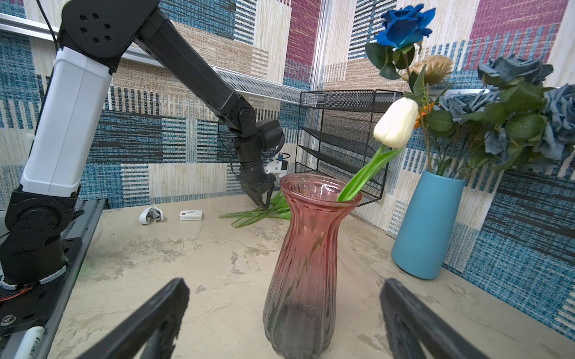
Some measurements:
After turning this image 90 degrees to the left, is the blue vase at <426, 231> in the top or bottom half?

top

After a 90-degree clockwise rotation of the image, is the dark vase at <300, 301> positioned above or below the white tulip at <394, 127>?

above

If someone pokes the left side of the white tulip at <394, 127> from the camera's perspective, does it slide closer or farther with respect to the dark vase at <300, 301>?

farther

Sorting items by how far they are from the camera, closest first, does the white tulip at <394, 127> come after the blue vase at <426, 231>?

no

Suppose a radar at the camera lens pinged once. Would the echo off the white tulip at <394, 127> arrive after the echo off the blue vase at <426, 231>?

no

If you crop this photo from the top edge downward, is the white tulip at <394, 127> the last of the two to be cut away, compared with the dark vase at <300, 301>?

no

